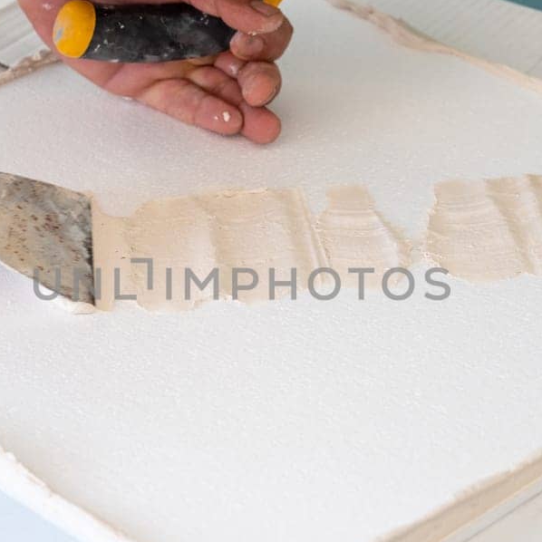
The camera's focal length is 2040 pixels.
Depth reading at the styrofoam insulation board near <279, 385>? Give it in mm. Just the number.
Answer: 954
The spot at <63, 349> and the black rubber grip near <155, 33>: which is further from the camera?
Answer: black rubber grip near <155, 33>
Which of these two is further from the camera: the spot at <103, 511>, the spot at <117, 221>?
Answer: spot at <117, 221>
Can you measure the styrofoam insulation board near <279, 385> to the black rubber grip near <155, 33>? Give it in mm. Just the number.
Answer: 284
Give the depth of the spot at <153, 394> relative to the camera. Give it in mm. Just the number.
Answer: 950
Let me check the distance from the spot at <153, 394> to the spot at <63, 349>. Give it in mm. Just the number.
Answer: 57
